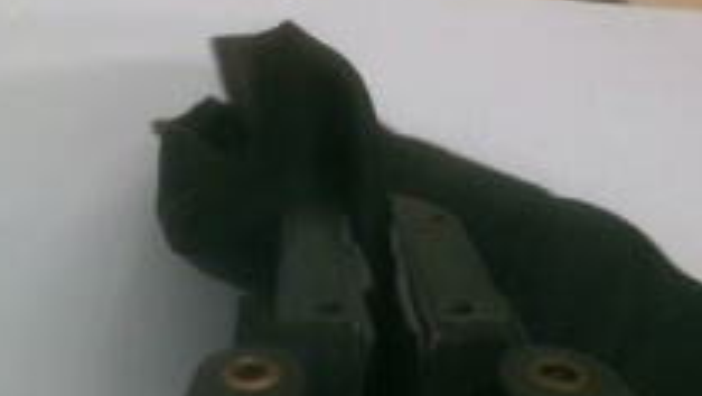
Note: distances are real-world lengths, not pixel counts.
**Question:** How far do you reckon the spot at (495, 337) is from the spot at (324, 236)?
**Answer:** 1.2 in

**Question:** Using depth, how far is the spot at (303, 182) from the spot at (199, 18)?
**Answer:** 5.2 in

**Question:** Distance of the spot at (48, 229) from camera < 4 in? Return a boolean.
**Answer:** false

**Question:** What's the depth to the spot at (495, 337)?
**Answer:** 3.1 in

